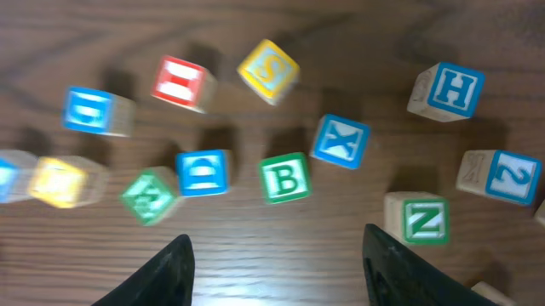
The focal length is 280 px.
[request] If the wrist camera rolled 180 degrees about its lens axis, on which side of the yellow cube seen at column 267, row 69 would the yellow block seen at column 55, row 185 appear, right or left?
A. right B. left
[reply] A.
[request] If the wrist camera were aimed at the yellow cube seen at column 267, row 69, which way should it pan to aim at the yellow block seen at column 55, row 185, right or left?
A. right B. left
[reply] B.
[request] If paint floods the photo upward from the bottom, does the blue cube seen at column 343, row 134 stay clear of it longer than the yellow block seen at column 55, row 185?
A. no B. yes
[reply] B.
